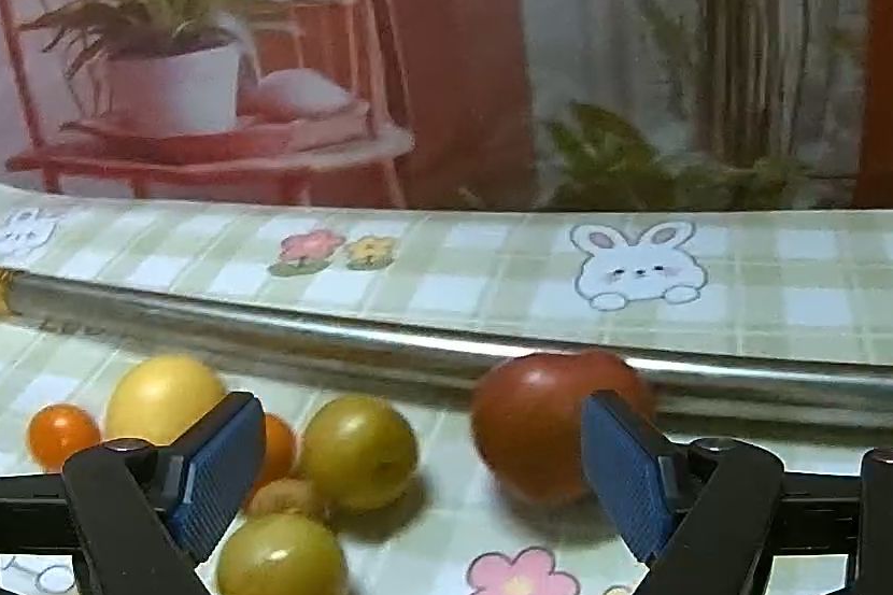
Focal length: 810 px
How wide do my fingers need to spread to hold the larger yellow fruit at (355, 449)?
About 5 cm across.
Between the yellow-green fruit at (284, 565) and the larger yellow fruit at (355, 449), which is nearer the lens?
The yellow-green fruit sits closer.
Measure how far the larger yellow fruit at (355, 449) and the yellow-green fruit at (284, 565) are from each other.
Roughly 6 cm.
